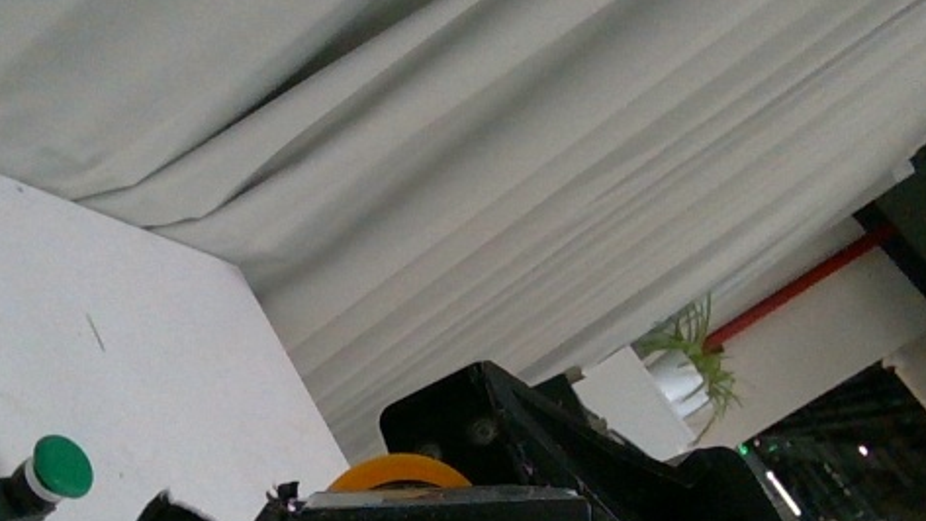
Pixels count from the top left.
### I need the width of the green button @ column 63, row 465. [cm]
3.7 cm.

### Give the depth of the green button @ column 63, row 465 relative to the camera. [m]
0.413 m.

